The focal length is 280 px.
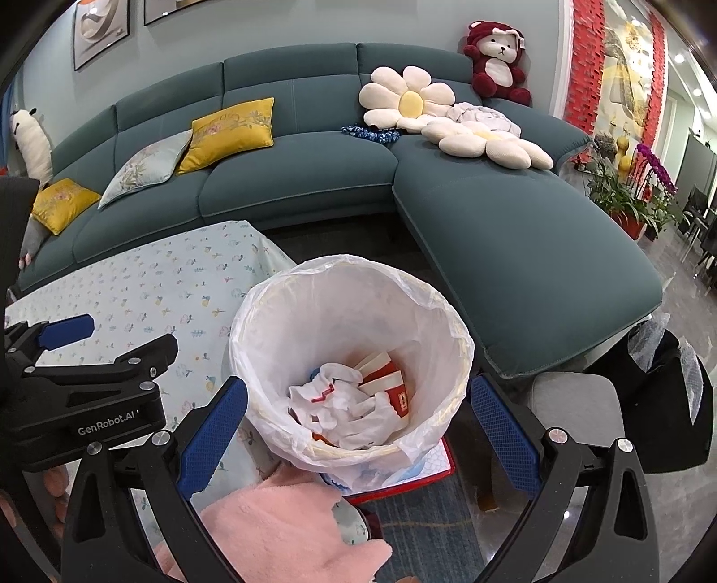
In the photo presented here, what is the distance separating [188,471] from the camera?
0.062m

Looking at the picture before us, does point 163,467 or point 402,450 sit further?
point 402,450

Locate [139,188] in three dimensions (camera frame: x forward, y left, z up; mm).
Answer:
(781, 887, 456)

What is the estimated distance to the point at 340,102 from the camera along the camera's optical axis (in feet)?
3.591

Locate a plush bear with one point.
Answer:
(498, 63)

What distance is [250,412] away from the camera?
0.219 metres

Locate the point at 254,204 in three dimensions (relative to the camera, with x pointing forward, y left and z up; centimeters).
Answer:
(81.8, 34.2, 31.6)

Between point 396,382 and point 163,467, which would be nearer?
point 163,467

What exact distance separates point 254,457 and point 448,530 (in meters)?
0.538

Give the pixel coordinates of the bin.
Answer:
(269,323)

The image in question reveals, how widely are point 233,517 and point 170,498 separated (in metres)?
0.161

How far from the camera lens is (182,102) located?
94.1 cm

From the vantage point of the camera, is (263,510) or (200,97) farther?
(200,97)

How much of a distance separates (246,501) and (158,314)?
30.4 cm

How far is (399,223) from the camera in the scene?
1.236 meters

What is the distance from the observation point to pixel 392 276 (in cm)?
34.6

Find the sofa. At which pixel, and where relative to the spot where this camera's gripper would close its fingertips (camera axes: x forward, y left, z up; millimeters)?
(314, 180), offset (700, 149, 428)

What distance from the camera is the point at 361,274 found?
14.24 inches

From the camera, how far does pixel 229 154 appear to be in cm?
88.1

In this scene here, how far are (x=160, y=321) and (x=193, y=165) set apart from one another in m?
0.860
